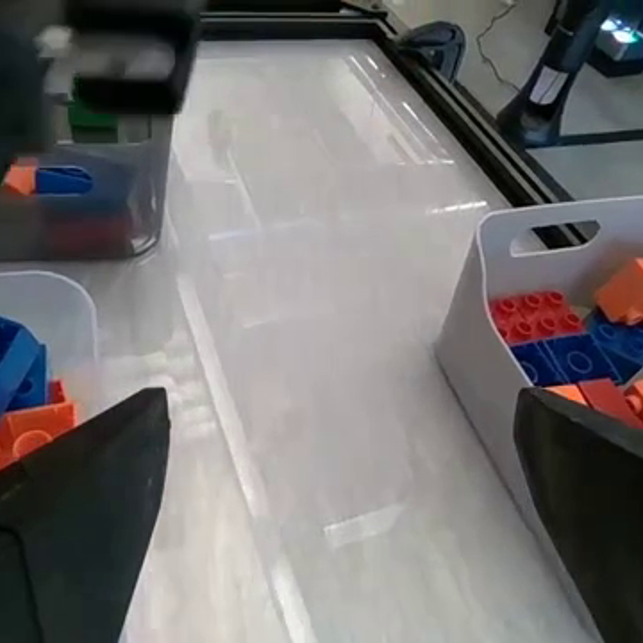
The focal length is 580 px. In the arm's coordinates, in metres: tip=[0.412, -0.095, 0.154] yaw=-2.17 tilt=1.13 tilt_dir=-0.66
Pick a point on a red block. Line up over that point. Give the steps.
Red block: at (601, 393)
Spot straight below the gripper: below the picture
Offset right in the picture ≈ 0.157 m
Offset up in the picture ≈ 0.107 m
Picture right, in the arm's axes = (cos(yaw), sin(yaw)) = (cos(-2.17), sin(-2.17)) = (-0.564, -0.826)
Picture up, in the arm's axes = (-sin(yaw), cos(yaw)) = (0.826, -0.564)
Move = offset right · picture right + offset up · picture up = 0.157 · (-0.564, -0.826) + 0.107 · (0.826, -0.564) = (0.000, -0.190) m
Goal = tip + move = (0.412, -0.095) + (0.000, -0.190) = (0.412, -0.285) m
Distance to move = √(0.000² + (-0.190)²) = 0.190 m
Lined up already (within 0.02 m)? 0.190 ≥ 0.02, so no
